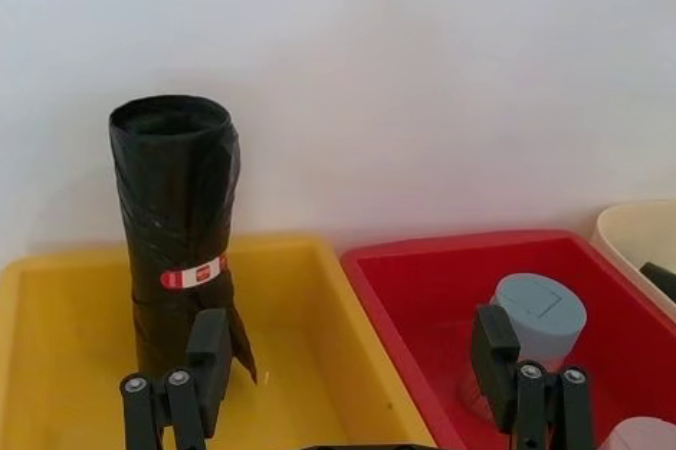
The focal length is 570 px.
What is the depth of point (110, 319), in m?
0.347
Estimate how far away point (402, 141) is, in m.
0.332
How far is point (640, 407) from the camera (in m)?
0.364
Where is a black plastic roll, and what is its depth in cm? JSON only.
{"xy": [171, 143], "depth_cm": 23.1}
